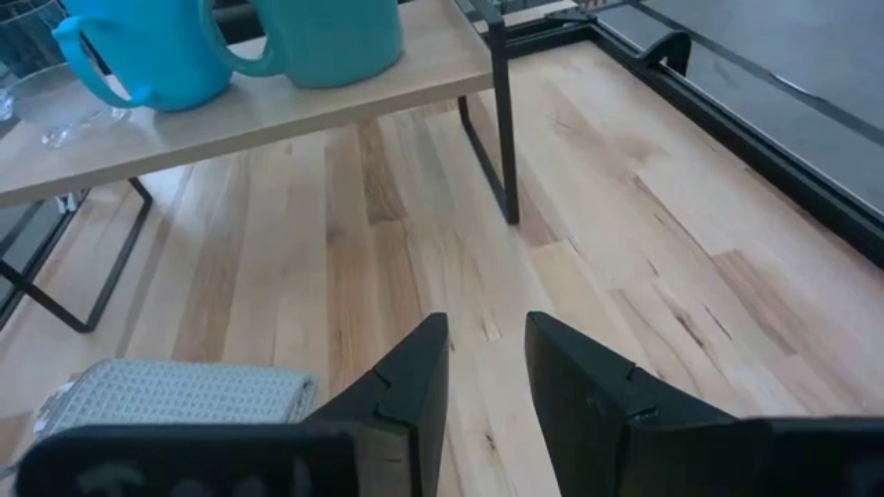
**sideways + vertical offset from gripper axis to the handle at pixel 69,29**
You'd move 23.5 centimeters left and 8.6 centimeters up.

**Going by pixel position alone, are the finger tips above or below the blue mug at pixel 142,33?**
In the photo, the finger tips are below the blue mug at pixel 142,33.

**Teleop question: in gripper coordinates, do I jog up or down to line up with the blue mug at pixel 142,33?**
Shift up.

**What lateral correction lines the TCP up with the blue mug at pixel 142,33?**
From here, 21.2 centimeters left.

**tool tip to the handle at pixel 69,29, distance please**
About 31.9 centimeters straight-line.

